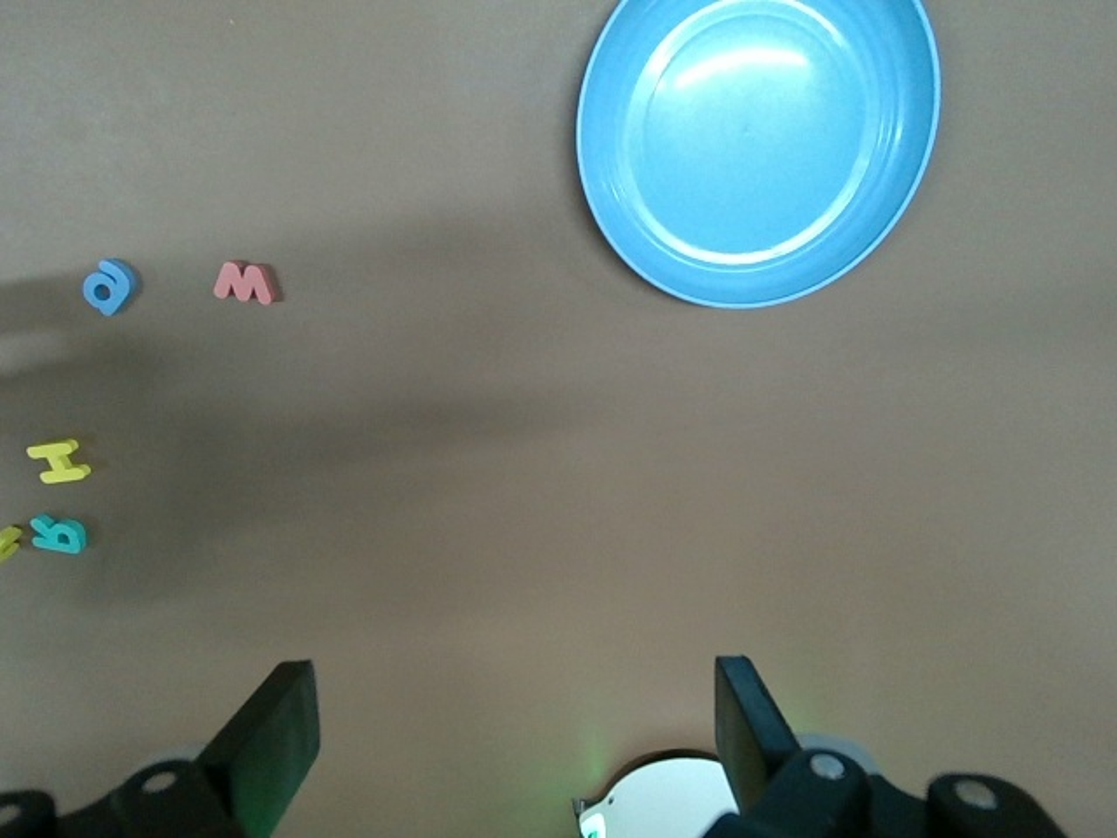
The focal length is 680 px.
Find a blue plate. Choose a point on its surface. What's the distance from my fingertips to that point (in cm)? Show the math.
Where the fingertips would meet: at (518, 667), depth: about 16.4 cm
Blue plate: at (758, 131), depth: about 38.2 cm
Forward = object depth - fingertip depth = 38.2 - 16.4 = 21.8 cm
Right of the fingertips: about 12.2 cm
Down from the fingertips: about -22.5 cm
Straight-line distance = sqrt(forward^2 + right^2 + down^2) = sqrt(21.8^2 + 12.2^2 + (-22.5)^2) = 33.6 cm
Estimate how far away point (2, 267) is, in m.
0.42
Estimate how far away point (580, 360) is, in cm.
44.5
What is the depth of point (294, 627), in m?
0.54
